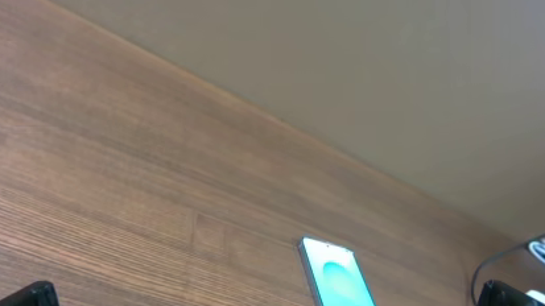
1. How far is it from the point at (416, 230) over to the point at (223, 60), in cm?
I'd say 36.5 centimeters.
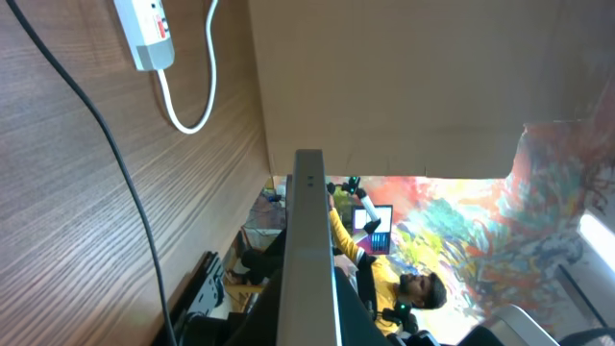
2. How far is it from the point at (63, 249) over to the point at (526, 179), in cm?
I'd say 275.2 centimeters.
